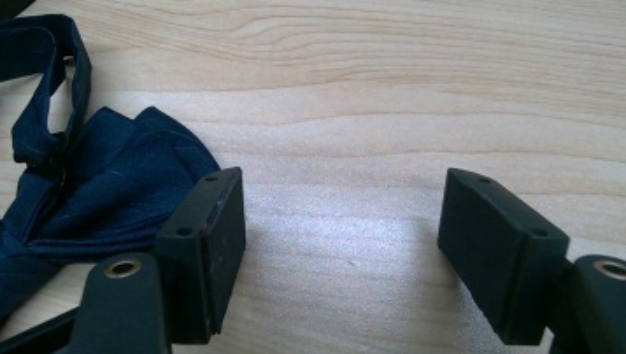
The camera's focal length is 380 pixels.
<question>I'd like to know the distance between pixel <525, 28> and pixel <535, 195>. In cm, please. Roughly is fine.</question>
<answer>8 centimeters</answer>
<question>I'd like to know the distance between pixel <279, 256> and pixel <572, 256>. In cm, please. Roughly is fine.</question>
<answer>8 centimeters</answer>
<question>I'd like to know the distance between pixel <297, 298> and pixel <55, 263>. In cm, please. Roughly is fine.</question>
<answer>6 centimeters</answer>
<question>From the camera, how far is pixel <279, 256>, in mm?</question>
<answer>106 millimeters</answer>
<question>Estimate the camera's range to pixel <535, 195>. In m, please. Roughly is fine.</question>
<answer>0.12 meters</answer>
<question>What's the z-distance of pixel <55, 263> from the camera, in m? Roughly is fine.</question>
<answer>0.09 meters</answer>
